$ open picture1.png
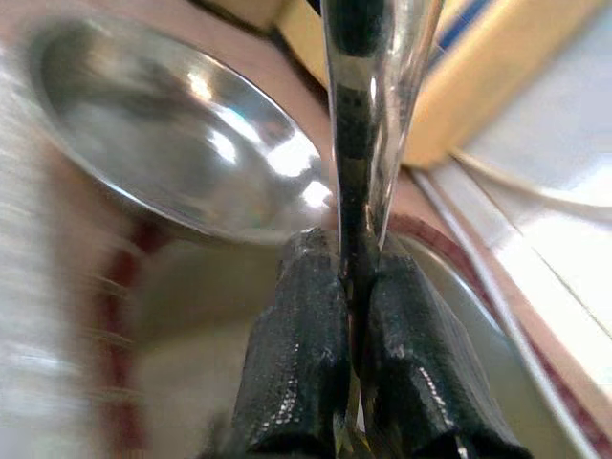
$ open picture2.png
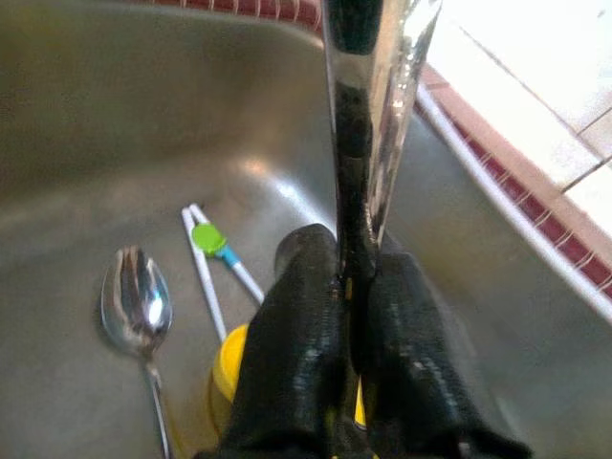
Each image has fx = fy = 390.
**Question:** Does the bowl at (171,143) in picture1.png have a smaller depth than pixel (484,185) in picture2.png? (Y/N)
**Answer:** Y

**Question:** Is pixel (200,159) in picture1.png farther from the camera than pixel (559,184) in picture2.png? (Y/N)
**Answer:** N

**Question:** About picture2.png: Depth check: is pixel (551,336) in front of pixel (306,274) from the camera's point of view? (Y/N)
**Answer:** N

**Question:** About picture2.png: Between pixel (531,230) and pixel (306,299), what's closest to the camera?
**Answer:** pixel (306,299)

